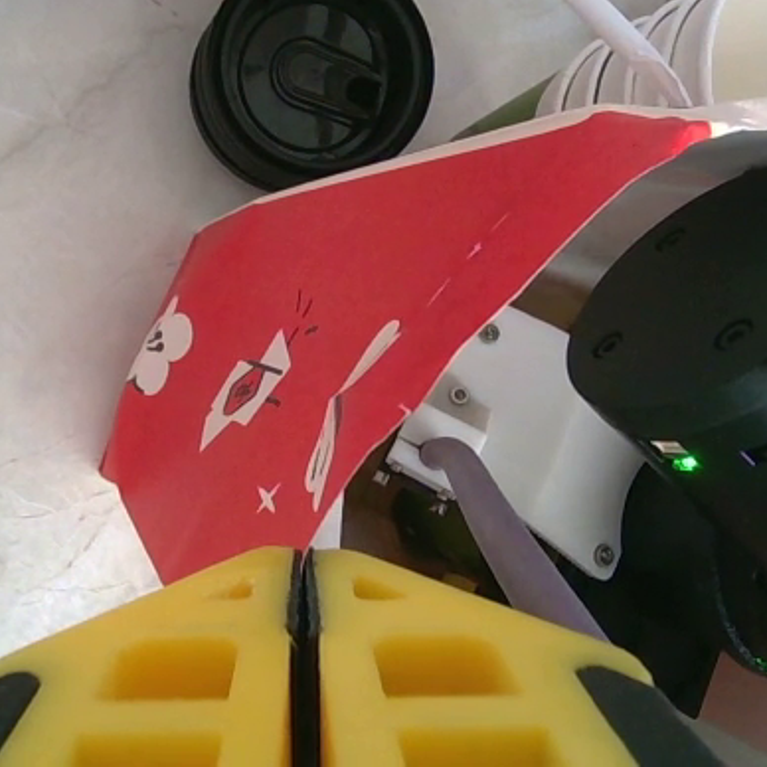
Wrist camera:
jaw alignment to the black lid	6 millimetres to the right / 17 millimetres up
depth to the black lid	316 millimetres
